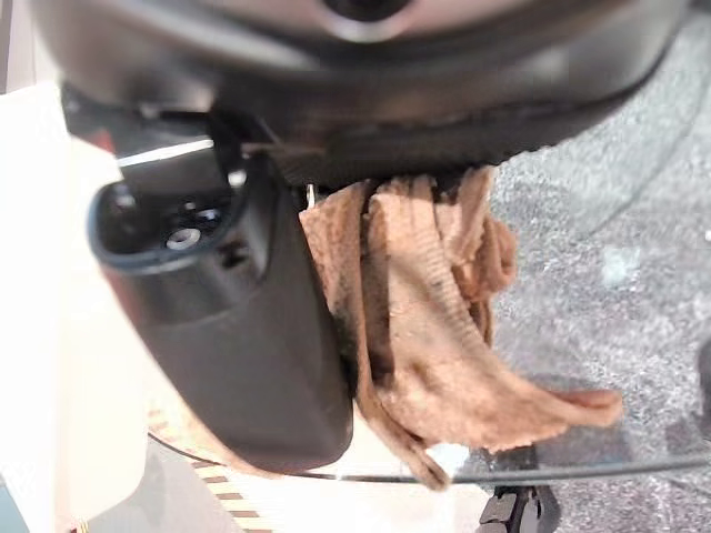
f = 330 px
What distance is the point at (286, 432) from the camera at? A rough figure will do.
~3 in
What distance is the point at (582, 376) from the camera at? A rough figure will do.
~18 in
What distance is the point at (311, 333) from the camera at? A rough figure will do.
~3 in
What distance is the point at (348, 233) from the camera at? A rough figure will do.
~3 in
What distance is the point at (184, 267) from the camera at? A rough figure will do.
~2 in
